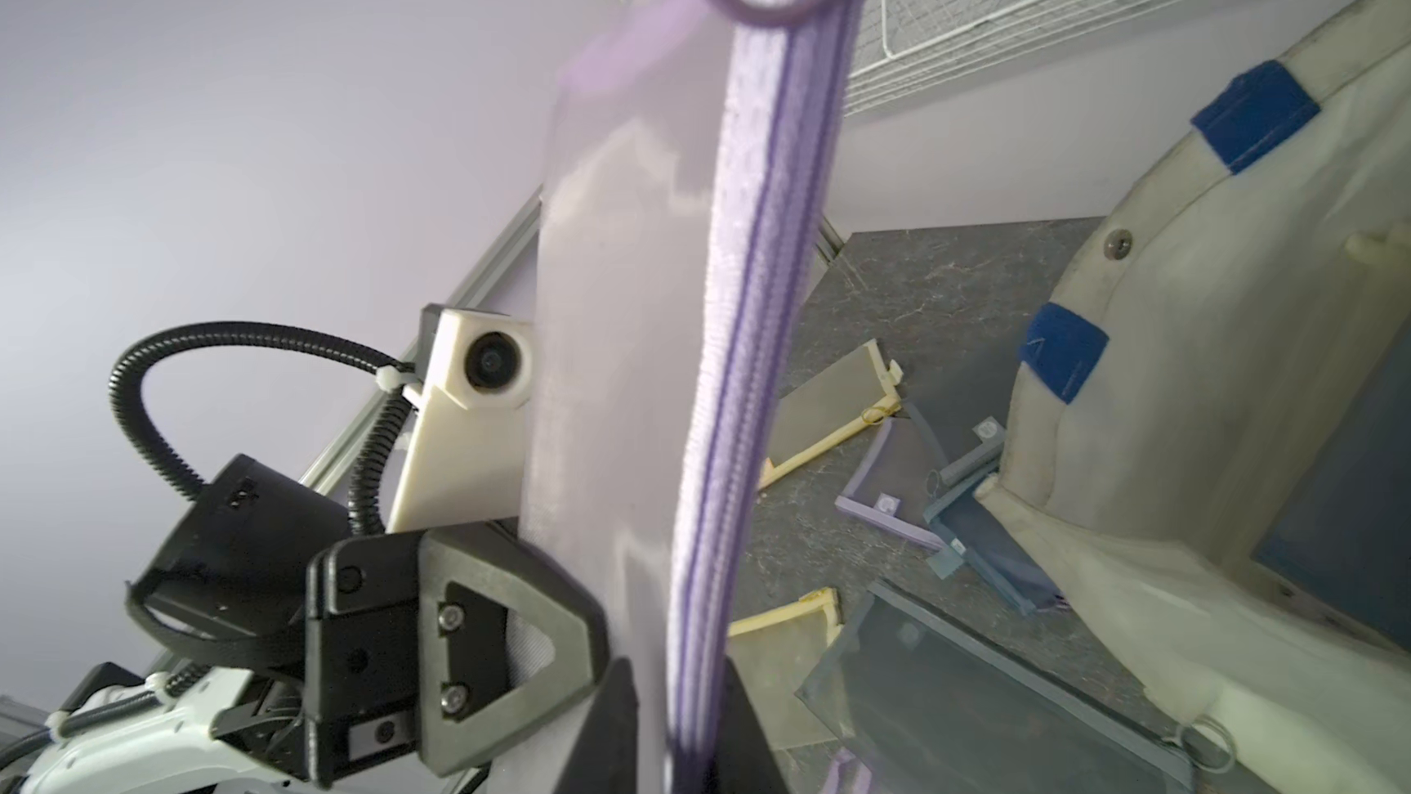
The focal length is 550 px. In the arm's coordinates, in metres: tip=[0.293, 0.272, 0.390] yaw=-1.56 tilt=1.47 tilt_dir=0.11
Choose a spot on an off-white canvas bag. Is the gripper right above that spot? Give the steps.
Off-white canvas bag: pixel (1234, 327)
Where the gripper would land: below the image
Gap right in the image ≈ 0.187 m
Gap up in the image ≈ 0.211 m
Image right, in the arm's axes = (cos(yaw), sin(yaw)) = (cos(-1.56), sin(-1.56)) = (0.011, -1.000)
Image up, in the arm's axes = (-sin(yaw), cos(yaw)) = (1.000, 0.011)
Move = gap right * image right + gap up * image up = 0.187 * (0.011, -1.000) + 0.211 * (1.000, 0.011) = (0.213, -0.185) m
Goal = tip + move = (0.293, 0.272) + (0.213, -0.185) = (0.506, 0.087) m
Length of the move = sqrt(0.213^2 + (-0.185)^2) = 0.282 m
Lined up (within 0.02 m)? 0.282 >= 0.02, so no
